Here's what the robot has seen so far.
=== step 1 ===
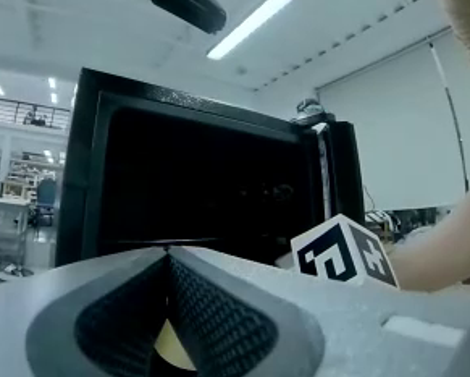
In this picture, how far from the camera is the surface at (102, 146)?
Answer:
0.6 feet
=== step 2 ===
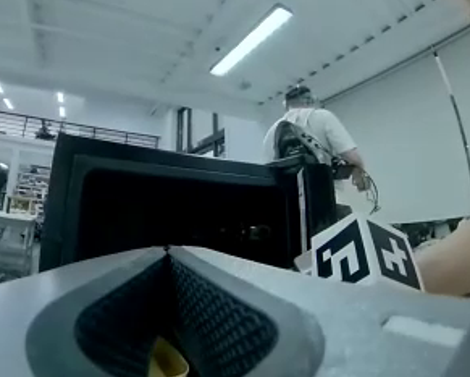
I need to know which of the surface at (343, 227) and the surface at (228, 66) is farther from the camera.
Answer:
the surface at (228, 66)
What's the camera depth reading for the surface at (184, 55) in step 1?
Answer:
9.6 feet
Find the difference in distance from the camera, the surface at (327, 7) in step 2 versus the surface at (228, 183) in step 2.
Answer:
5.7 feet
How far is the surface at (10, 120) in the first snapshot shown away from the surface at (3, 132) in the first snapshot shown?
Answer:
0.9 feet
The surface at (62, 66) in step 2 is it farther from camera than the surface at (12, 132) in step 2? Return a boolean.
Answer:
false
